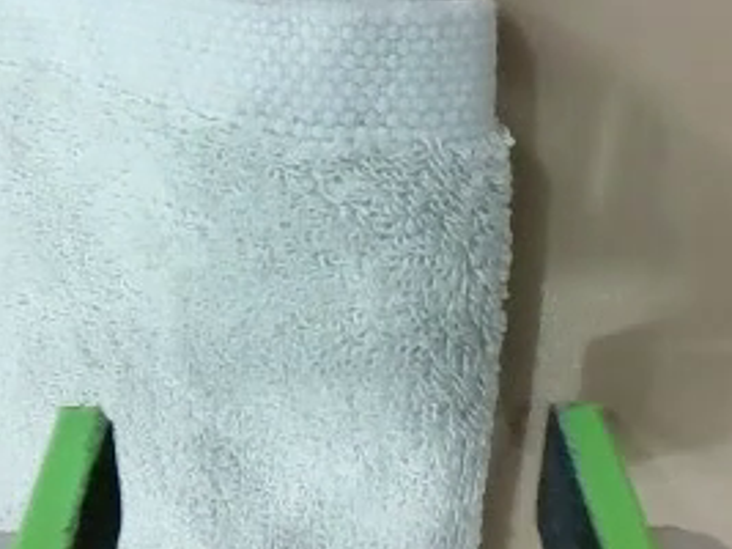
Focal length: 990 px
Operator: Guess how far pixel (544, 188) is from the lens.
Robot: About 14.8 centimeters
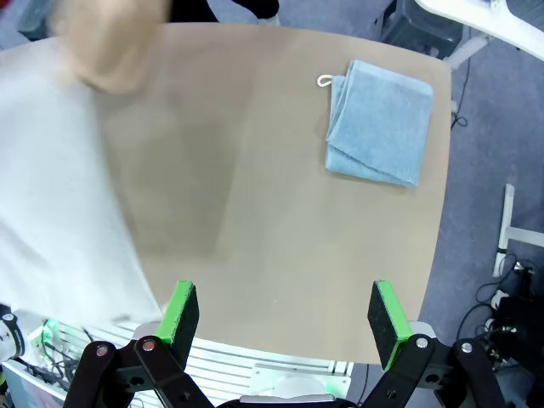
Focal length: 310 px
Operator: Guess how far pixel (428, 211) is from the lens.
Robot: About 50.5 centimeters
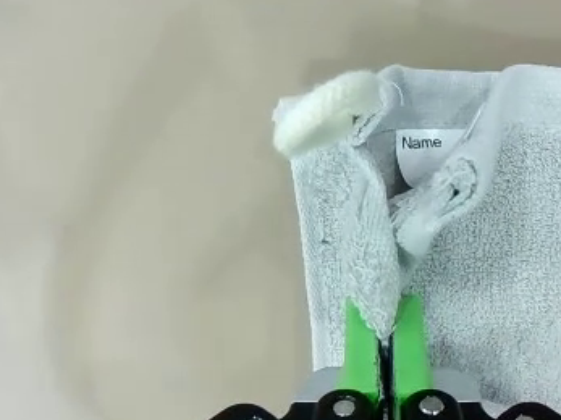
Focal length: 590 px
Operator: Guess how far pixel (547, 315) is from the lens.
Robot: About 17.3 centimeters
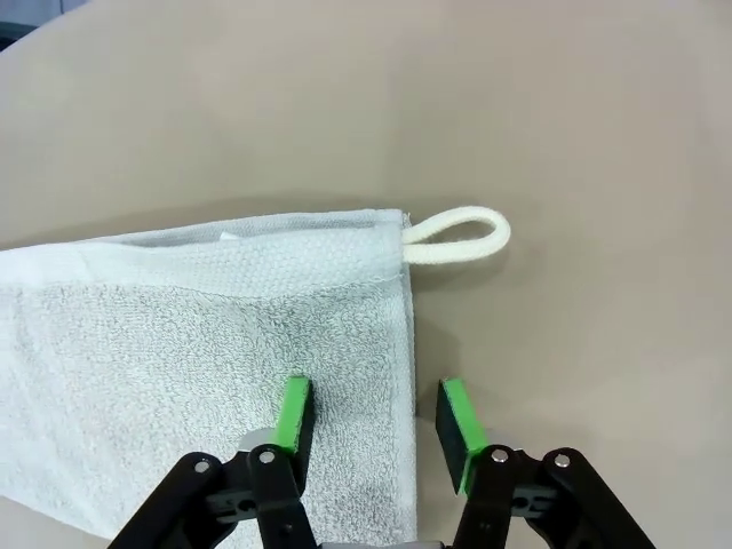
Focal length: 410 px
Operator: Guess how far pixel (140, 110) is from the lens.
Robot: About 13.9 centimeters
